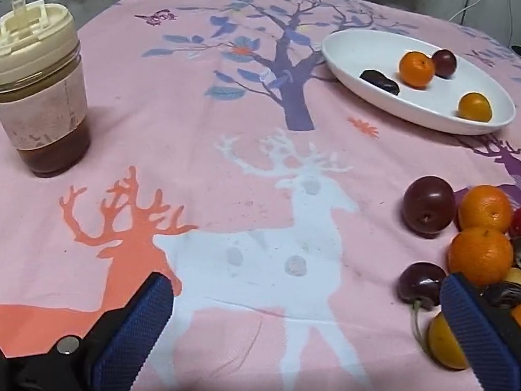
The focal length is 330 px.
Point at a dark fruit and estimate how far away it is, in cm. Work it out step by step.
Pixel: (380, 81)
Endpoints: (362, 71), (399, 90)
Apparent size = √((399 - 362)² + (90 - 71)²) = 42 px
Physical size ≈ 4.3 cm
Depth = focal length × physical size / apparent size = 330 × 4.3 / 42 = 33.8 cm
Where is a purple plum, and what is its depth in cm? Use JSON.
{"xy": [445, 62], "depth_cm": 41.7}
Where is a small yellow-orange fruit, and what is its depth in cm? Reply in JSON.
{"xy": [474, 107], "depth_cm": 31.5}
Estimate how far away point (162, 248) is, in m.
0.180
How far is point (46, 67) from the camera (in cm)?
15.5
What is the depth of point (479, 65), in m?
0.532
